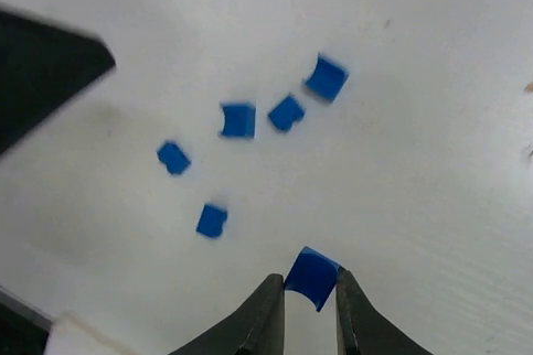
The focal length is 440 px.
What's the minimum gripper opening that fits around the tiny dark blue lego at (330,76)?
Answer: 16 millimetres
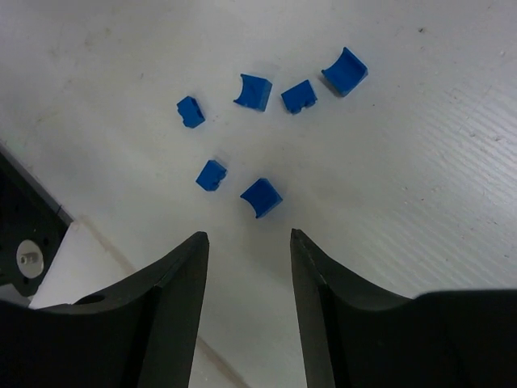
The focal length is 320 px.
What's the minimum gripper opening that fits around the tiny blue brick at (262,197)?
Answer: 16 millimetres
